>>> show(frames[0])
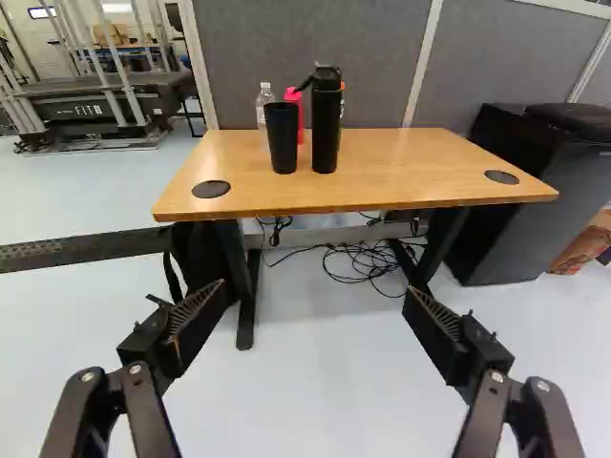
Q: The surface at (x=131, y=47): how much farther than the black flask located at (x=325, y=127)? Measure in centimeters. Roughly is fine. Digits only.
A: 351
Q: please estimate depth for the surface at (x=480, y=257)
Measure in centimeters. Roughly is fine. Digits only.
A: 108
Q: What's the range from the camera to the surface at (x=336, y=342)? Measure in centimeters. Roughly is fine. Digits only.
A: 97
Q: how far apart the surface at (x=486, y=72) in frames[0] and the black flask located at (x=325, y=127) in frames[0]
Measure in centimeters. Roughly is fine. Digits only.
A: 92
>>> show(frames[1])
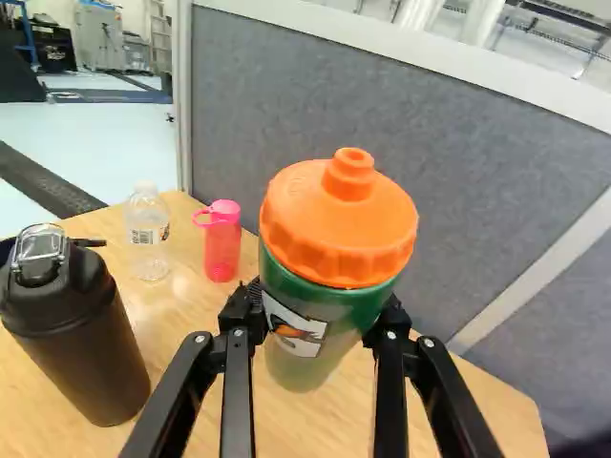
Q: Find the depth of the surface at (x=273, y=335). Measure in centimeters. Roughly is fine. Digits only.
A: 13
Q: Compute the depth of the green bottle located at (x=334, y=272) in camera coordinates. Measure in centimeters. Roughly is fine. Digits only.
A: 7
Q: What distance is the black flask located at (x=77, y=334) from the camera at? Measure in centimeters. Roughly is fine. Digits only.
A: 17
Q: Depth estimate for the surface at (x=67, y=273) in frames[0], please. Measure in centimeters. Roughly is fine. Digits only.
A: 121
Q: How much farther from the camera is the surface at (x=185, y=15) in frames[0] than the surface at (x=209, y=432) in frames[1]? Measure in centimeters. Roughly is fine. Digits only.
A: 42
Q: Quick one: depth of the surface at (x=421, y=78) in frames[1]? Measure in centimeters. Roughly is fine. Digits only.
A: 36
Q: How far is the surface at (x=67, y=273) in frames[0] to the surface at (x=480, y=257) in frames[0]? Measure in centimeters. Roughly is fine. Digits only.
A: 214
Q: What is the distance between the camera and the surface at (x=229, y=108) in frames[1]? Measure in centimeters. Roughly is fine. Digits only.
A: 54
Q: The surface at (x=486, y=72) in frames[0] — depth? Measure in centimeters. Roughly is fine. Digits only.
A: 96
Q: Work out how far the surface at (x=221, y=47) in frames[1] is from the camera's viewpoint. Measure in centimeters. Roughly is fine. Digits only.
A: 48
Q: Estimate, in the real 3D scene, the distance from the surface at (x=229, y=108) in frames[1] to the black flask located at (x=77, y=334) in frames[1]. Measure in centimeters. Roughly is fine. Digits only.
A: 53
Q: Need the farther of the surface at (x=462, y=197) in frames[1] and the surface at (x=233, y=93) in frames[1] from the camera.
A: surface at (x=233, y=93) in frames[1]
